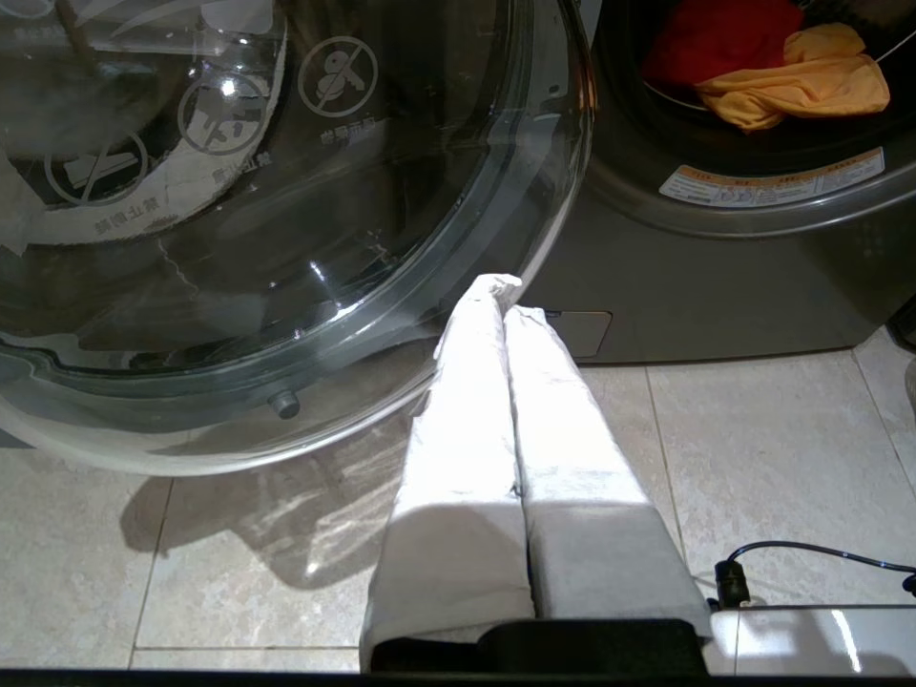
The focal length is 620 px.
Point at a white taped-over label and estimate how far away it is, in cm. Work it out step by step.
Location: (699, 187)
Edge pixels: (659, 191), (882, 172)
Apparent size = √((882 − 659)² + (191 − 172)²) = 224 px
Real size ≈ 25.0 cm
Distance = focal length × real size / apparent size = 620 × 25.0 / 224 = 69.2 cm
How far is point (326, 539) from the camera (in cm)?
83.7
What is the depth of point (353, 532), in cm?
84.1
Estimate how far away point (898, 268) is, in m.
0.80
